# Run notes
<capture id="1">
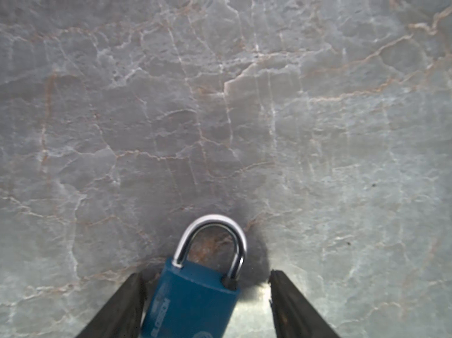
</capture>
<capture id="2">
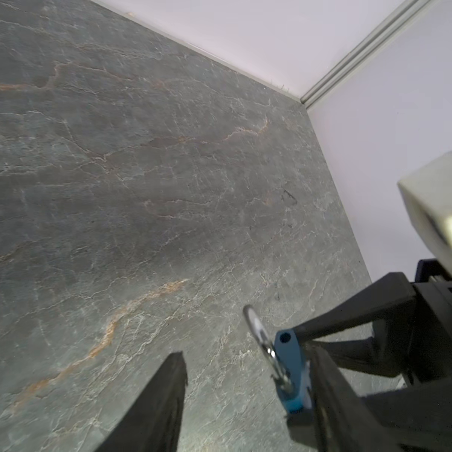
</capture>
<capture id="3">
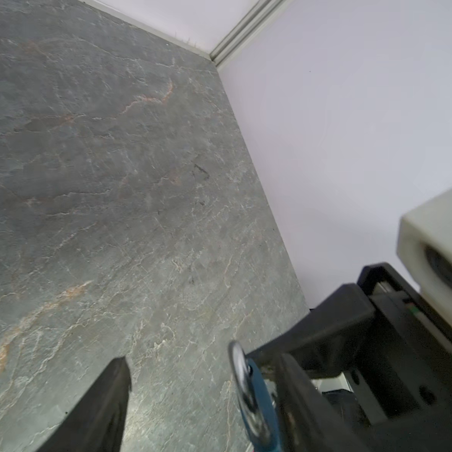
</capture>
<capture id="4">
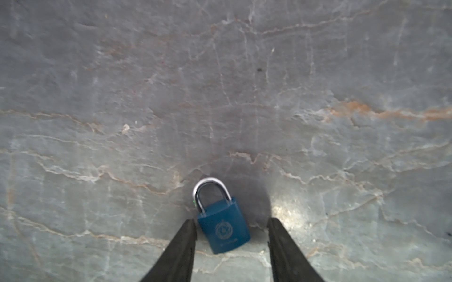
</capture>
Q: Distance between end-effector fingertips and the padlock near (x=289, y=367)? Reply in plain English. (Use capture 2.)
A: roughly 50 millimeters
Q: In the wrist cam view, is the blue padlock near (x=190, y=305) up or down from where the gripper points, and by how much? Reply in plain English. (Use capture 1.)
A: You need 1 millimeter down.
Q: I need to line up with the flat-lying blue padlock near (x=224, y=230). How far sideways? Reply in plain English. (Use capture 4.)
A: It comes to 2 millimeters to the left.
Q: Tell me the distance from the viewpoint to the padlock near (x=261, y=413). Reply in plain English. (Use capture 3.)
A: I'd estimate 117 millimeters.
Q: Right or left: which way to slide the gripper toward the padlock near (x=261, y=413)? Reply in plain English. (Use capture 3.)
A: Hmm, right.
